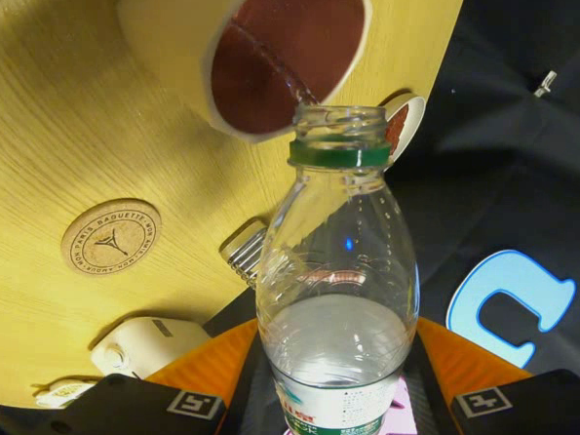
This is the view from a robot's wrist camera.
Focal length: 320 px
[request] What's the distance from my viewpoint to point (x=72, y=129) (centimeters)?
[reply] 16.7 cm
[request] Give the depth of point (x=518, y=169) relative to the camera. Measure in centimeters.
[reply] 64.6 cm
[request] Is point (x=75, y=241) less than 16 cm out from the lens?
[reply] nope
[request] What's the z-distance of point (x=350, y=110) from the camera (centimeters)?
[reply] 8.9 cm
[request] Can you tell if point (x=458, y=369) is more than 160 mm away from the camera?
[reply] nope
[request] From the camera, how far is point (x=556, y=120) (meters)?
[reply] 0.649 m
